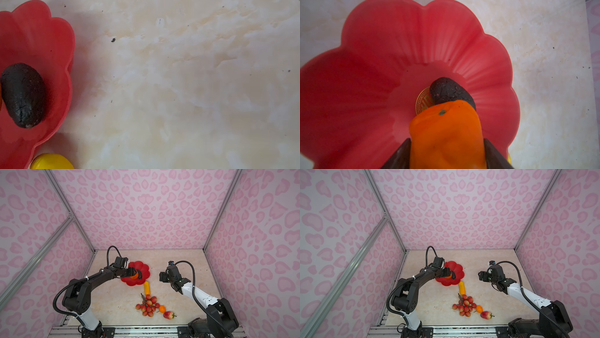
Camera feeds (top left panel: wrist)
1. I want to know how far the red scalloped fruit bowl at (x=23, y=33) is from the yellow oblong fruit at (x=50, y=166). I need it in m. Digits only.
0.213
2. Looking at this picture, how long is the dark avocado at (x=24, y=95)? I need it in m. Digits only.
0.085
3. Find the depth of the dark avocado at (x=24, y=95). I need it in m. Digits only.
0.257
4. Depth to the red scalloped fruit bowl at (x=23, y=33), please. I need it in m. Digits only.
0.320
